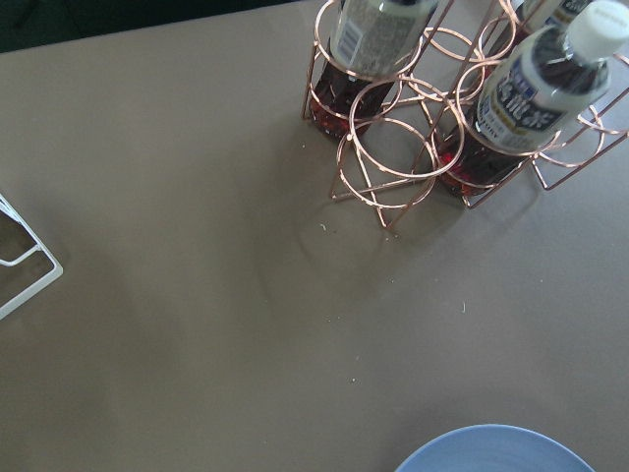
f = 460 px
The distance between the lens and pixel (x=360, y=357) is 38.9 cm.
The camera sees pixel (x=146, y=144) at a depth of 42.7 cm.
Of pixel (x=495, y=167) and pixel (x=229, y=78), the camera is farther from pixel (x=229, y=78).
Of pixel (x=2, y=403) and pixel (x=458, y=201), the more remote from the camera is pixel (x=458, y=201).
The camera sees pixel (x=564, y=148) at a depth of 48.3 cm.
